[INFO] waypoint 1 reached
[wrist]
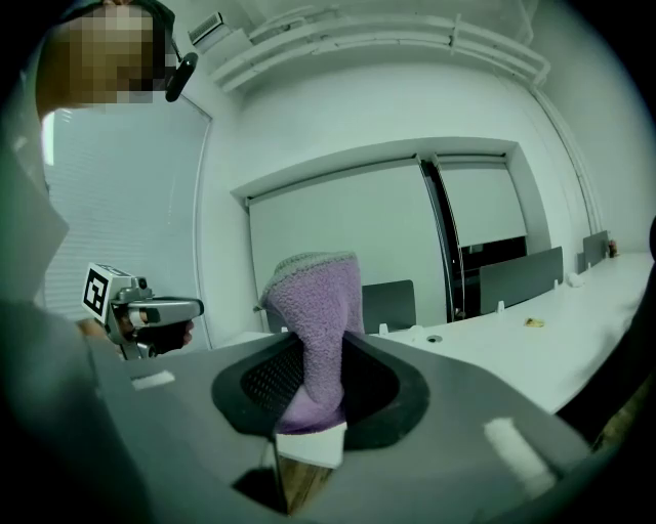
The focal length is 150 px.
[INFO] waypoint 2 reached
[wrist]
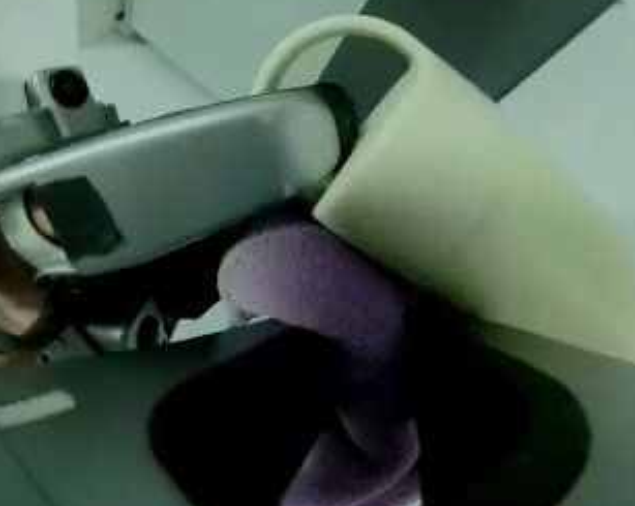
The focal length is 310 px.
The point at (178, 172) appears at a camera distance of 6.6 centimeters.
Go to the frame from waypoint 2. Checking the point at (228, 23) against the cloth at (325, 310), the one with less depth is the cloth at (325, 310).
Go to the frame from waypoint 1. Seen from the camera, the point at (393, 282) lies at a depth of 69.4 centimeters.
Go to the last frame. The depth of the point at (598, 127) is 19.2 centimeters.
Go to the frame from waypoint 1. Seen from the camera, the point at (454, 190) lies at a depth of 83.0 centimeters.
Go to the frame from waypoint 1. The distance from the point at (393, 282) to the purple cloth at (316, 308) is 68.8 centimeters.
